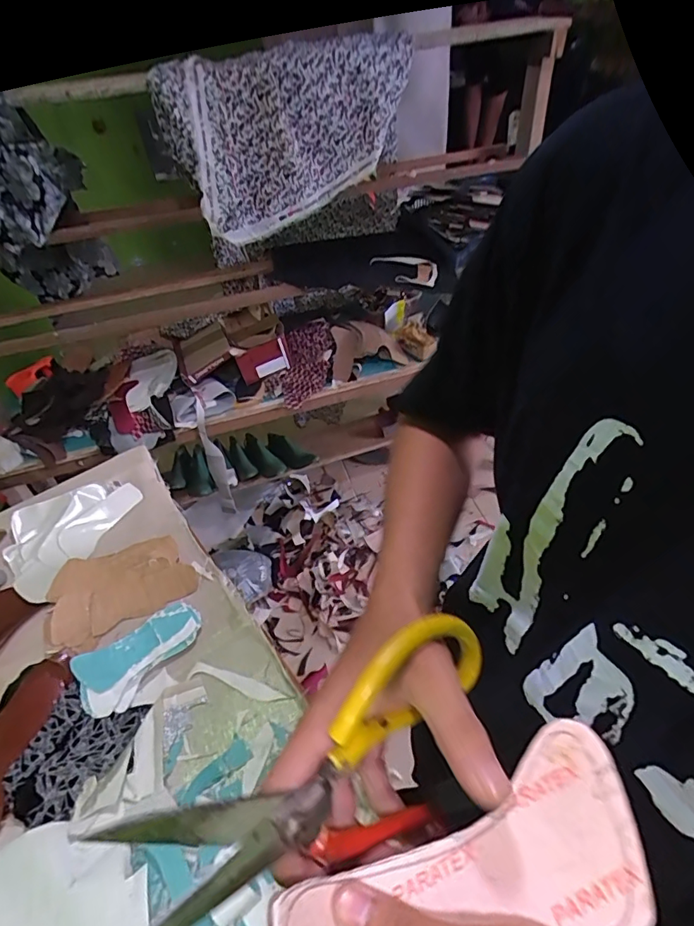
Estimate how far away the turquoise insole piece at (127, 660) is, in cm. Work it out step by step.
Endpoints: (79, 694), (202, 627)
Actual size ≈ 20.0 cm
Size in the image = √((202 - 79)² + (694 - 627)²) = 140 px
Focal length ≈ 500 px
Depth = focal length · actual size / size in the image = 500 · 20.0 / 140 = 71.4 cm
